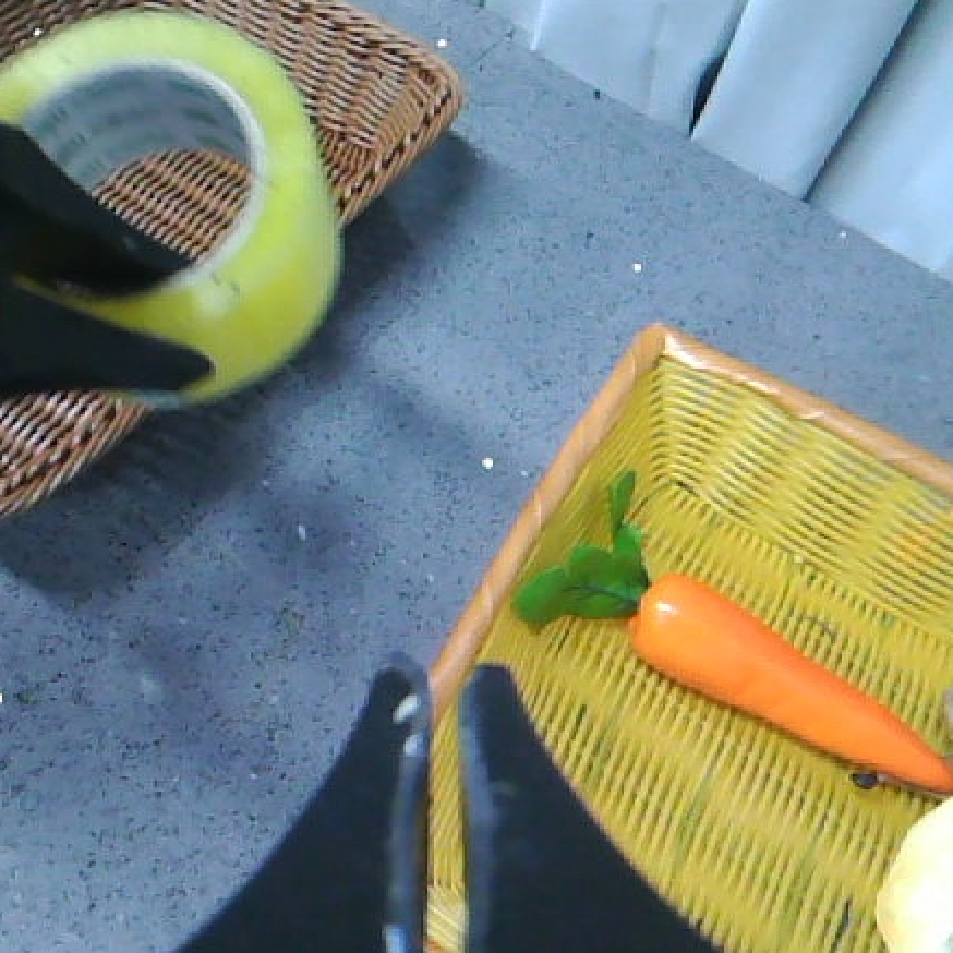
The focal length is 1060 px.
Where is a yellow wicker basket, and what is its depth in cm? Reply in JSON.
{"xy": [886, 559], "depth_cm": 47.5}
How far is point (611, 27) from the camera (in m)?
0.615
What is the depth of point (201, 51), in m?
0.299
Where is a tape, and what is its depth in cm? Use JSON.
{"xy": [114, 90], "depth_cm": 30.6}
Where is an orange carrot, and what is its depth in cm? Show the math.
Location: (712, 646)
Opposite edges: (639, 607), (943, 759)
Apparent size = sqrt((943 - 639)^2 + (759 - 607)^2) = 340 px
True size ≈ 13.2 cm
Distance = focal length * true size / apparent size = 1060 * 13.2 / 340 = 41.2 cm
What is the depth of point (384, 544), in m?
0.480
